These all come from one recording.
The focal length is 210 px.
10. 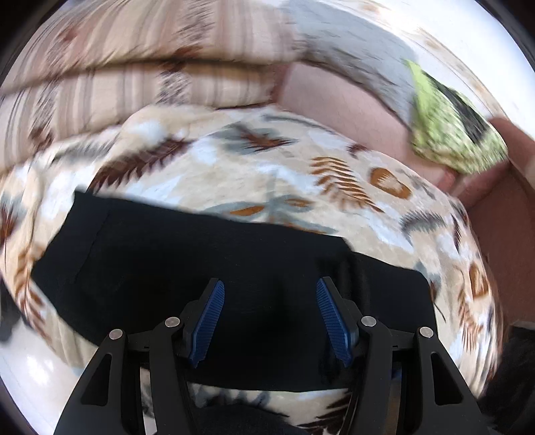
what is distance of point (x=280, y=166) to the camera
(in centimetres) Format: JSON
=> {"answer_cm": 29.6}
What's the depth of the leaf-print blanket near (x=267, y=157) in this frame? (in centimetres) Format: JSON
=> {"answer_cm": 30.9}
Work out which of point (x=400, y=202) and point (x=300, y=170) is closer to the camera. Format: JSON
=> {"answer": "point (x=300, y=170)"}
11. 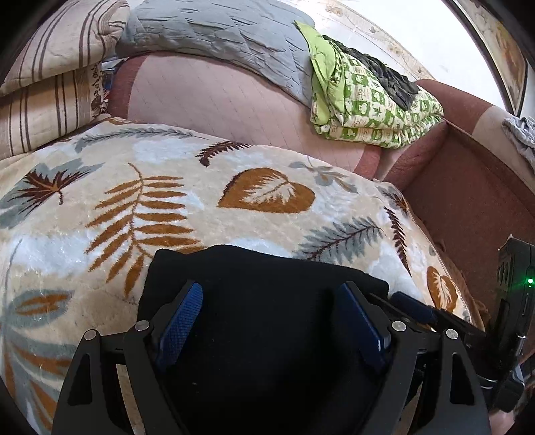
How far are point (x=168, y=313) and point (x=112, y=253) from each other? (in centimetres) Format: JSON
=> {"answer_cm": 10.2}
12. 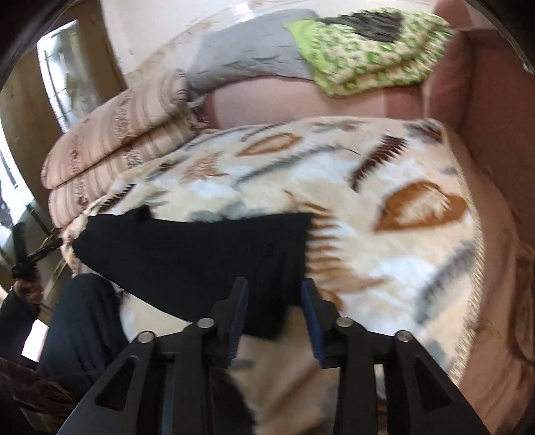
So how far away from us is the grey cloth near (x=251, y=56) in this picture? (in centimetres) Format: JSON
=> {"answer_cm": 51.0}
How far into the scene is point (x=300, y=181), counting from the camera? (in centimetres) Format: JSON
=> {"answer_cm": 28.4}
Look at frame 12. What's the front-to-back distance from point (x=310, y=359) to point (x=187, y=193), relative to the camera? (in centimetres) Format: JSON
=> {"answer_cm": 24.9}
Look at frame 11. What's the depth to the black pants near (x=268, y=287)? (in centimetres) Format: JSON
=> {"answer_cm": 12.4}
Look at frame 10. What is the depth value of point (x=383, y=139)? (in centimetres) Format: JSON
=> {"answer_cm": 54.6}
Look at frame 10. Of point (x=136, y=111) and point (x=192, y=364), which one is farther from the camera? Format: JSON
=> {"answer": "point (x=136, y=111)"}
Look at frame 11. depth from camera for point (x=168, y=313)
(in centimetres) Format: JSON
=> {"answer_cm": 7.7}
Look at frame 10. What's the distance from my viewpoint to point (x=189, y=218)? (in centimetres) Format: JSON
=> {"answer_cm": 18.3}
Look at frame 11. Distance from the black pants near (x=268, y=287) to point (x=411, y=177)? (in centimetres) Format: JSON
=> {"answer_cm": 72.0}
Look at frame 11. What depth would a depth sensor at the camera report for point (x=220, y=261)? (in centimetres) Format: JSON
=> {"answer_cm": 12.5}
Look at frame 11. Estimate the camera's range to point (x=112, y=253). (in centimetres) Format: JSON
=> {"answer_cm": 13.1}
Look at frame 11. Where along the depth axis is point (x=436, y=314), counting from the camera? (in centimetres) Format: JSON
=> {"answer_cm": 14.4}
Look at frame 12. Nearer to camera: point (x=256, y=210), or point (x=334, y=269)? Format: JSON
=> {"answer": "point (x=334, y=269)"}
